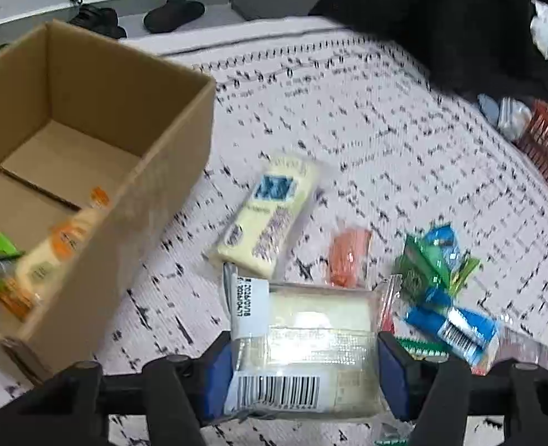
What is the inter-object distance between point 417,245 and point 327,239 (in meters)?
0.073

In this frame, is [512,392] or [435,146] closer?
[512,392]

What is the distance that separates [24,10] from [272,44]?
1.066m

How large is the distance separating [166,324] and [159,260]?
4.8 cm

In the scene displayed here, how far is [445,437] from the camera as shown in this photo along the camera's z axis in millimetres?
63

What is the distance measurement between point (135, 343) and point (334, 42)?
453mm

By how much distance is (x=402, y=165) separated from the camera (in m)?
0.407

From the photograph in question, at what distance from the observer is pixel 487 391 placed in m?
0.085

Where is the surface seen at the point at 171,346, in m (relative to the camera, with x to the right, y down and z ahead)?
(-0.064, 0.075, 0.242)

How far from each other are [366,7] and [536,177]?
0.336 m

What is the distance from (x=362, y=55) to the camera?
52.0cm

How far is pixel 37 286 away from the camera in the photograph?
8.06 inches

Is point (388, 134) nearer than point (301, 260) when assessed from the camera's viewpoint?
No

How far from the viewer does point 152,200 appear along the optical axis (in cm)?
22.4

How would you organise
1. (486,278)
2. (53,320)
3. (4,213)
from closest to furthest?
1. (53,320)
2. (4,213)
3. (486,278)

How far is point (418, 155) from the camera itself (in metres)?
0.425

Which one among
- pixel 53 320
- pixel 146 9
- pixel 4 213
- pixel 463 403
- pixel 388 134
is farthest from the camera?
pixel 146 9

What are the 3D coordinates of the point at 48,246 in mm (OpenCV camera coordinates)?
(-136, 12, 223)

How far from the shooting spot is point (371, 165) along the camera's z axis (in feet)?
1.290

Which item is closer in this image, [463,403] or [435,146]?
[463,403]

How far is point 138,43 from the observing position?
0.407 metres

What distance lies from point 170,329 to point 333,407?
147mm

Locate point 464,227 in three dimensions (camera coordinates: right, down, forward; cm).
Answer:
(18.7, 0.3, 38.0)
